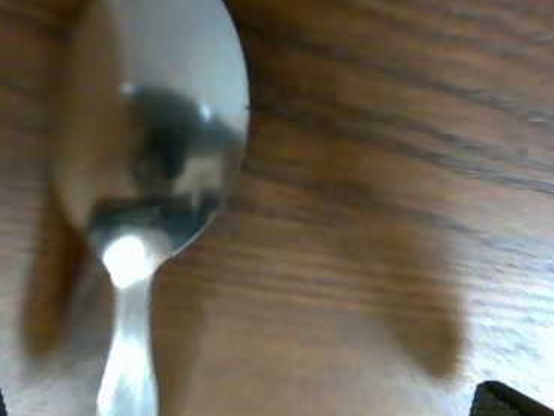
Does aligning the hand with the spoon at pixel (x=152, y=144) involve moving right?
No

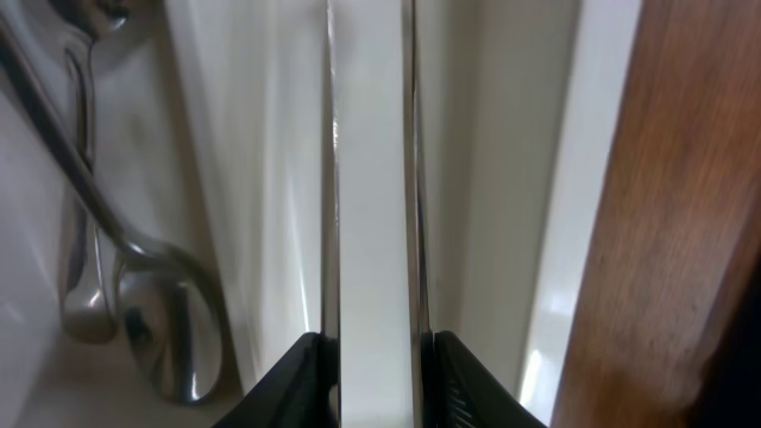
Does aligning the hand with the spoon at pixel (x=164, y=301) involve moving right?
No

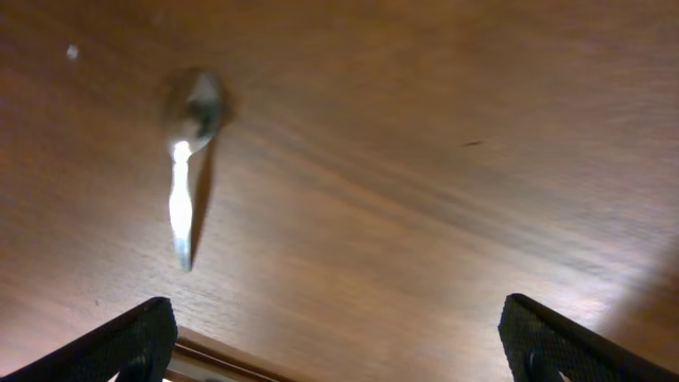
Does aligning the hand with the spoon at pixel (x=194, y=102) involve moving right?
No

